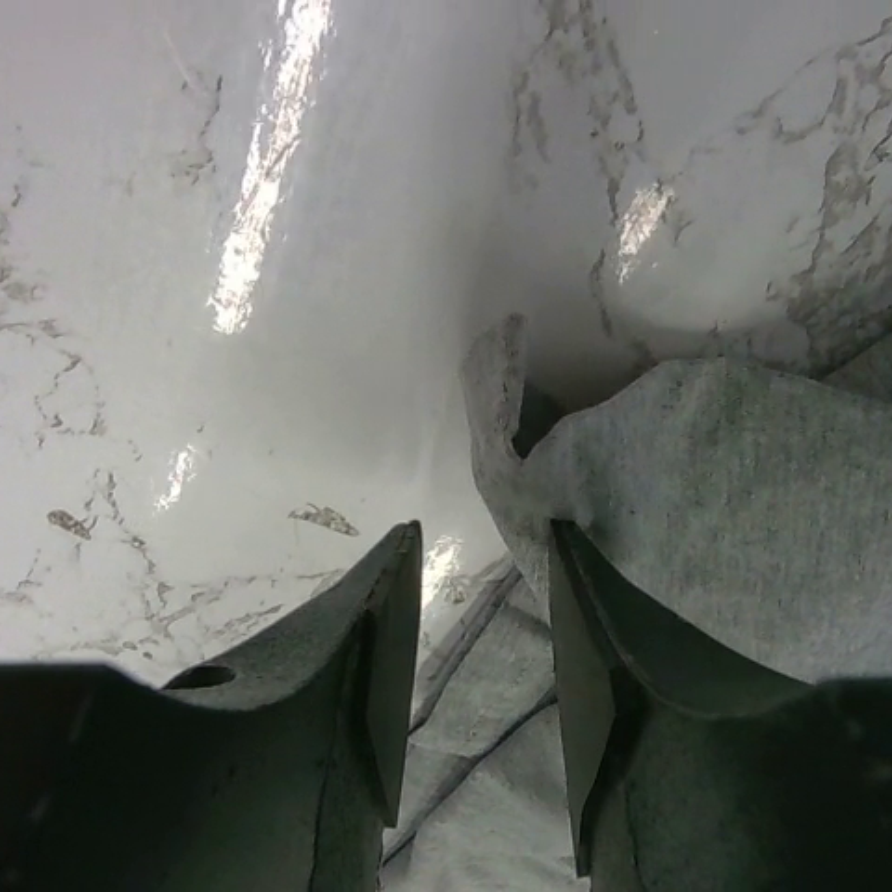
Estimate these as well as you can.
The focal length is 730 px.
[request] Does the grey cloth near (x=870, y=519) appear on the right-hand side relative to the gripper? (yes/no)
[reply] Yes
